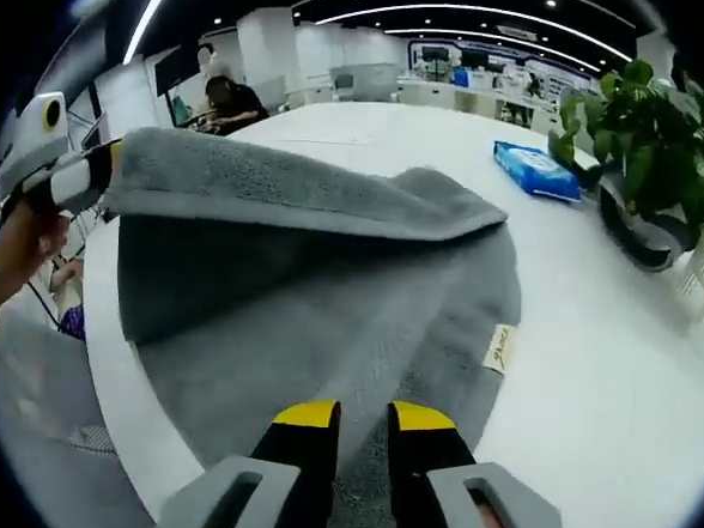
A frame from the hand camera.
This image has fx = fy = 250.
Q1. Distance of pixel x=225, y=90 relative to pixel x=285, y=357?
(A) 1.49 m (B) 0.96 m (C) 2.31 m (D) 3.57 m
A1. C

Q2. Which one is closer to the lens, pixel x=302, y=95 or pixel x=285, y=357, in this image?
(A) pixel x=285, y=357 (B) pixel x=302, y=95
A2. A

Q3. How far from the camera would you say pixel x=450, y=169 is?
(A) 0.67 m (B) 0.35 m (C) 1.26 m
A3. B

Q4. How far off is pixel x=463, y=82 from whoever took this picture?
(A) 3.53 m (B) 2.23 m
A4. B

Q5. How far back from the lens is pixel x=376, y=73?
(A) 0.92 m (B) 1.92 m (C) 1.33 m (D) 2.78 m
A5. B

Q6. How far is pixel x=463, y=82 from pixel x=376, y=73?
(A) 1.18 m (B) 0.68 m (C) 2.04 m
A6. A

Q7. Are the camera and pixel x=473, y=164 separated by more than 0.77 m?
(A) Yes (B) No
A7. B

